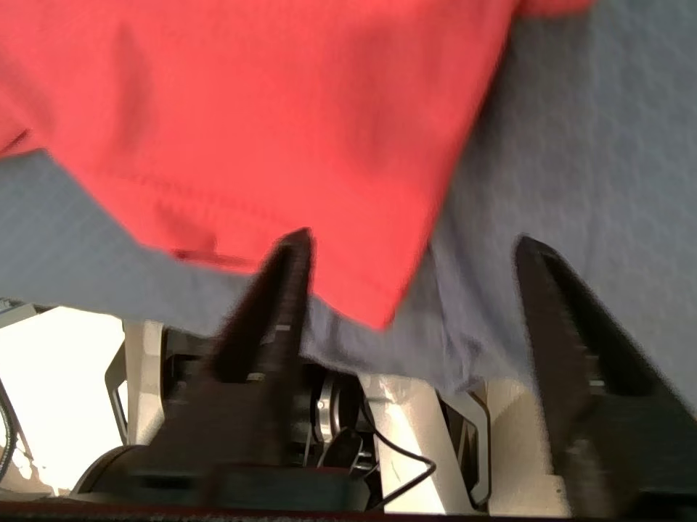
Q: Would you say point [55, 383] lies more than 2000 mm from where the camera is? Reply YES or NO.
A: NO
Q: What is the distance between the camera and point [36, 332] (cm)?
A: approx. 117.5 cm
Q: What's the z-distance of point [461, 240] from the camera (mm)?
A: approx. 140 mm
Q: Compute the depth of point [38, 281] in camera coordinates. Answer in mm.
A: approx. 205 mm
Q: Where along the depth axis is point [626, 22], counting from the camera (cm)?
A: approx. 11.1 cm
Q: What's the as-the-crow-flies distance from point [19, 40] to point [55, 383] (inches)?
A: approx. 51.6 in
